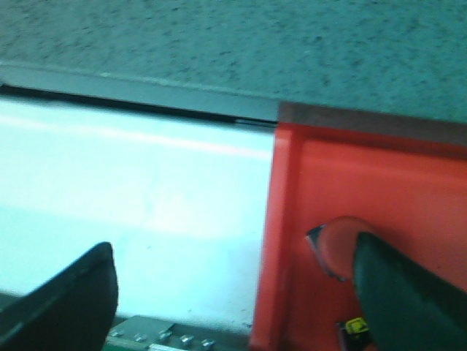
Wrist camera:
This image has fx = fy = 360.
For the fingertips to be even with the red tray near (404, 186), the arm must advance 166 mm.
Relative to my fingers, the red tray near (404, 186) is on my right.
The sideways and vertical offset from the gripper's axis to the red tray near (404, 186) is 138 mm right and 45 mm down.
